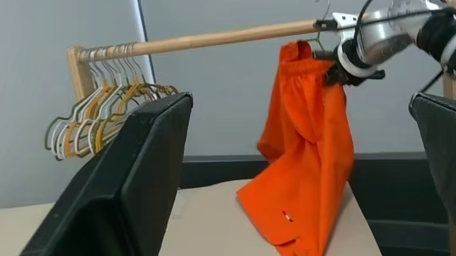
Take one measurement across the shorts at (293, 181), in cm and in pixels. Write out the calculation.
True span: about 28.9 cm
Edges: (274, 247), (330, 60)
Apparent span = sqrt((330 - 274)^2 + (247 - 60)^2) = 195 px
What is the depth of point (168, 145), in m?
0.080
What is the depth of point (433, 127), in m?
0.094
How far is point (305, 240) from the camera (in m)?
0.455
